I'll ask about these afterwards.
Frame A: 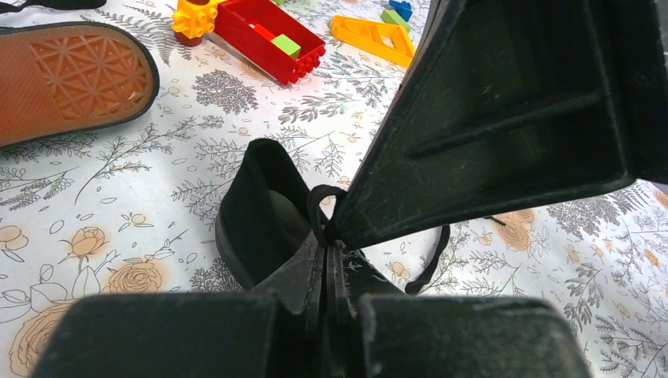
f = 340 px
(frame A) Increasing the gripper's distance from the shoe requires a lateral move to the right.
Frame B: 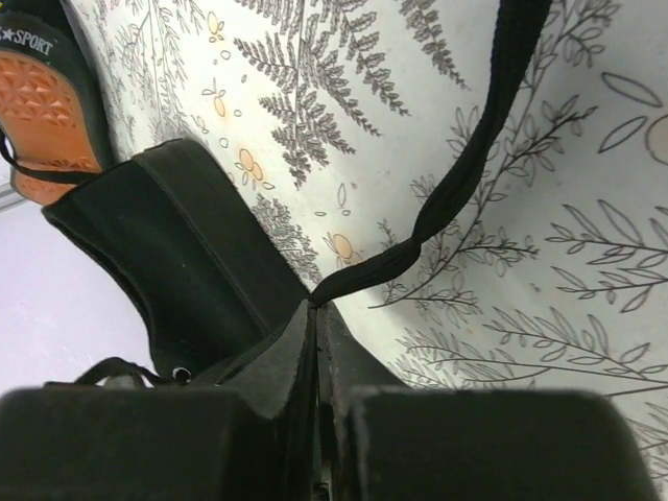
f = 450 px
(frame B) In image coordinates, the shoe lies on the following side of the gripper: left.
